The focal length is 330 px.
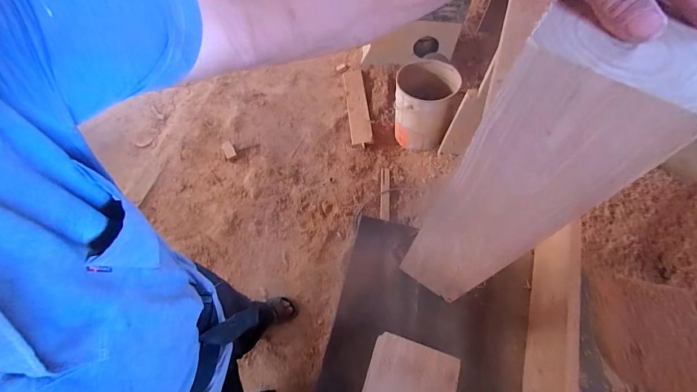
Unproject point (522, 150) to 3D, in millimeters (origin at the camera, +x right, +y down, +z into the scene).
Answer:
(149, -39, 283)

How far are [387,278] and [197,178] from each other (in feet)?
4.33

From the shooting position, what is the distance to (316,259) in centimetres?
148.4

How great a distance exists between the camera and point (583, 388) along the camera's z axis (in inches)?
18.84

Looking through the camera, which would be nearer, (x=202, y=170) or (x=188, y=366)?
(x=188, y=366)

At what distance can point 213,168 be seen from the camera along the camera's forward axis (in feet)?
5.57

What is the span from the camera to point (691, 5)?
8.84 inches

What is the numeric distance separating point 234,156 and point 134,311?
58.60 inches

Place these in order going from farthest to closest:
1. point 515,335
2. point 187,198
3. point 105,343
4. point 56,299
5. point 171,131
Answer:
point 171,131 → point 187,198 → point 515,335 → point 105,343 → point 56,299

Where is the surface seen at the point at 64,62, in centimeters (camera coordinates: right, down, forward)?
(-17.4, -8.2, 20.2)

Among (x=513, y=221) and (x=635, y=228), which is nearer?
(x=513, y=221)

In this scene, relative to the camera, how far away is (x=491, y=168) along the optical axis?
32.0 cm

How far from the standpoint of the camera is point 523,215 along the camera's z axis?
0.33 meters

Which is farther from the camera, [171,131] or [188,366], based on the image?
[171,131]

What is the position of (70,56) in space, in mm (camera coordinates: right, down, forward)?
(-169, -85, 201)

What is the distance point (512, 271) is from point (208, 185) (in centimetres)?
144.3

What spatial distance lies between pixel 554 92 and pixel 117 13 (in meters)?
0.29

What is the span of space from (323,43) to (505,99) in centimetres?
15.9

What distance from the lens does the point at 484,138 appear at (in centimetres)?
29.9

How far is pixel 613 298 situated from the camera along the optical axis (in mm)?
664

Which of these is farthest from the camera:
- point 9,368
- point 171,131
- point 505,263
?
point 171,131

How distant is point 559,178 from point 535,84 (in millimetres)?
89

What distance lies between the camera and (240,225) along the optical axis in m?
1.51
